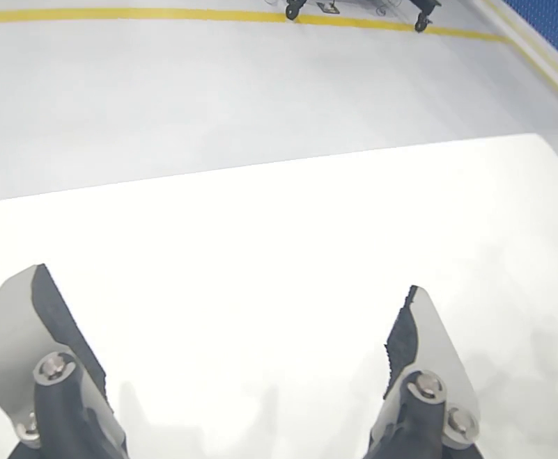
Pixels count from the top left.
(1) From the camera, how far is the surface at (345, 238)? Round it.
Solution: Depth: 40 centimeters.
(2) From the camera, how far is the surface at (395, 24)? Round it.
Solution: Depth: 238 centimeters.
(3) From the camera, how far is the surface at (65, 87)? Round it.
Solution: Depth: 122 centimeters.
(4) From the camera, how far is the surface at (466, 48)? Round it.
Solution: Depth: 253 centimeters.
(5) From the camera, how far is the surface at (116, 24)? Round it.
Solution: Depth: 151 centimeters.
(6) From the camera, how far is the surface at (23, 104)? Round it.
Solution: Depth: 111 centimeters.
